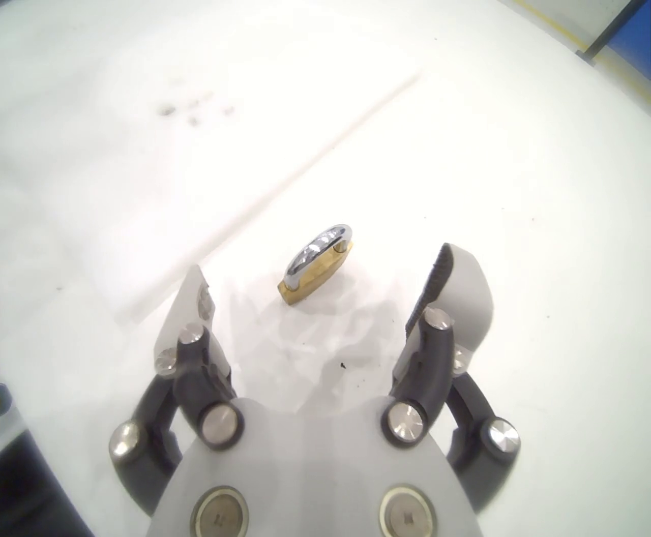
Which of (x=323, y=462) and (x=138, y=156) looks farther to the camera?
(x=138, y=156)

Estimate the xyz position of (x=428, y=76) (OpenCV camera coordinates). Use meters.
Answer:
(0.103, -0.173, 0.223)

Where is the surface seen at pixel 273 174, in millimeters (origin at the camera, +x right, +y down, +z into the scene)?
(-35, -62, 179)

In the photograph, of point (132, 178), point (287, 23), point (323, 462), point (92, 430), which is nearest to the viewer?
point (323, 462)

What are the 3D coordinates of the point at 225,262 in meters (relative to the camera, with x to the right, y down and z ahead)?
(-0.063, 0.003, 0.158)

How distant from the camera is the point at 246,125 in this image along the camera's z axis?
0.191 m

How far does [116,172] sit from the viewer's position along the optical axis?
0.173 metres

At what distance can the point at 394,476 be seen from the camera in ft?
0.176

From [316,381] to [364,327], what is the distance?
0.141 ft

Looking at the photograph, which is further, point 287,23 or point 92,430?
point 287,23

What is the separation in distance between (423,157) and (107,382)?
26.3cm

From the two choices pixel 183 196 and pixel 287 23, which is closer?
pixel 183 196

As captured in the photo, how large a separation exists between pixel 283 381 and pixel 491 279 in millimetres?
154

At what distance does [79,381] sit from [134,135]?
17.6cm

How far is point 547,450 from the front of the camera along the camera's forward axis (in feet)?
0.444

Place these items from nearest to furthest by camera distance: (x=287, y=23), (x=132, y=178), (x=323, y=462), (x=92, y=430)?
(x=323, y=462)
(x=92, y=430)
(x=132, y=178)
(x=287, y=23)

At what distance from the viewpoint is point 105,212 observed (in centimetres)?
16.3

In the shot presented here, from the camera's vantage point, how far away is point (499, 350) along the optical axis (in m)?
0.152

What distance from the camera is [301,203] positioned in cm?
17.4

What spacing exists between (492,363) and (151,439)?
0.587 ft

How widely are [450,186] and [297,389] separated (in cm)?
18.1

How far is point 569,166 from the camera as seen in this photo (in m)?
0.202

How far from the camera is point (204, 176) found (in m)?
0.175
